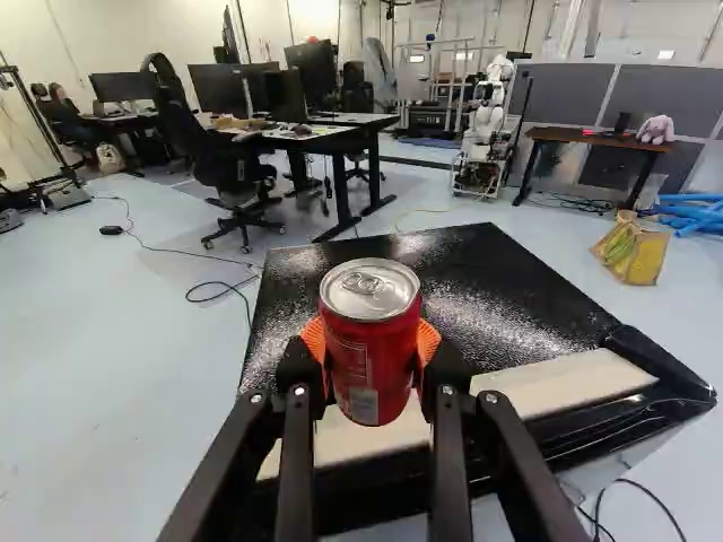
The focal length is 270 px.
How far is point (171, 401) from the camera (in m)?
1.101
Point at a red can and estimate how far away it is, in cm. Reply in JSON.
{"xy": [369, 356], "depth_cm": 14.5}
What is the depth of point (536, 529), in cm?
8.1
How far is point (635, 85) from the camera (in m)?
2.210
